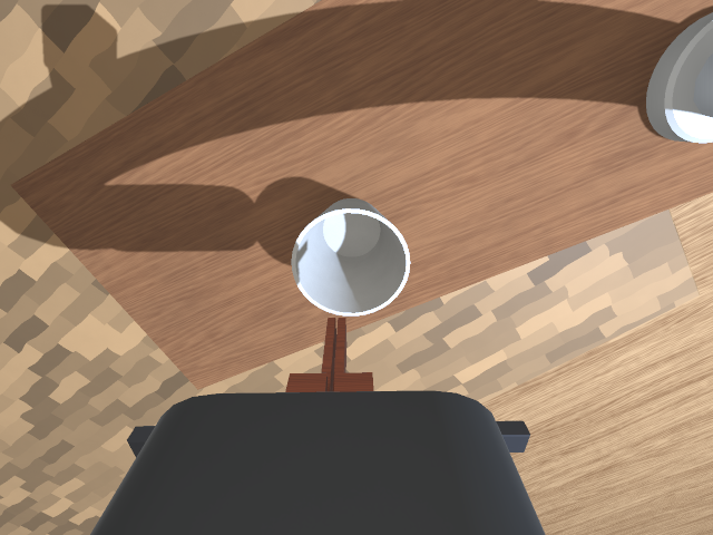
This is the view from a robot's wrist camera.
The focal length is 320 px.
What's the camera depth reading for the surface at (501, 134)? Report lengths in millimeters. 268mm.
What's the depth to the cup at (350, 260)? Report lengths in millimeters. 306mm.
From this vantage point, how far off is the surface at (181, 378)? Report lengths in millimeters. 381mm.
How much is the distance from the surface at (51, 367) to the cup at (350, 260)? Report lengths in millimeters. 371mm.
